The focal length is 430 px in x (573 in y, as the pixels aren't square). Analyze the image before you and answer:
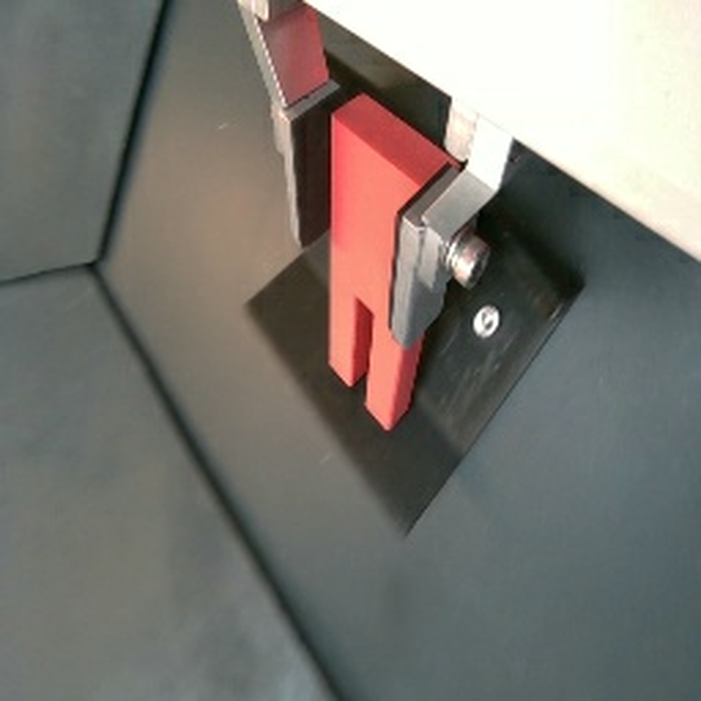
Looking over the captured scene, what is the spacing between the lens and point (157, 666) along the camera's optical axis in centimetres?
26.8

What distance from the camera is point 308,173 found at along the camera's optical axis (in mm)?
139

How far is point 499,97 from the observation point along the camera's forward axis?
0.07 m

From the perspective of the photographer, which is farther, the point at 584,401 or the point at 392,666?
the point at 392,666

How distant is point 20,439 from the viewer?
31.9cm

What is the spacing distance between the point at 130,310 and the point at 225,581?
183 millimetres

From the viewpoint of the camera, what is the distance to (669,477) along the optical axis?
0.17 m

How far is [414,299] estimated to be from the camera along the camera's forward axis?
0.394ft

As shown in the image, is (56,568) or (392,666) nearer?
(392,666)

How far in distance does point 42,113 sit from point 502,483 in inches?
14.07

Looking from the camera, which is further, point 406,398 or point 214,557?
point 214,557

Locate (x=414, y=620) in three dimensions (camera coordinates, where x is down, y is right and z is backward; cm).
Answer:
(11.2, 4.0, -23.5)

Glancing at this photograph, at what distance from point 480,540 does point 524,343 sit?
0.257 ft

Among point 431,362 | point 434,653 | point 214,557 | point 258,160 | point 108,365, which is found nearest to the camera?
point 431,362

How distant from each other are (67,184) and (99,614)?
24.0 cm

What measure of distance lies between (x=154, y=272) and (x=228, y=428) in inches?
4.36

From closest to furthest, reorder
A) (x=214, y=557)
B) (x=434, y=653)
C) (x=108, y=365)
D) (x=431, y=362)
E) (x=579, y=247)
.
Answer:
(x=579, y=247), (x=431, y=362), (x=434, y=653), (x=214, y=557), (x=108, y=365)

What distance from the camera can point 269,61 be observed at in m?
0.12

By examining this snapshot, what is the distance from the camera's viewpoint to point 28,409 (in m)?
0.33

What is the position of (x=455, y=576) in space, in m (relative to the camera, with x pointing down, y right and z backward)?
(0.087, 0.058, -0.219)

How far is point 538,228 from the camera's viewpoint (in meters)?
0.18

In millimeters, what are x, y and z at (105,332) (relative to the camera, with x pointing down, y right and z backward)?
(-11, -194, -348)

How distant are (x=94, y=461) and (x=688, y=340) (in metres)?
0.35
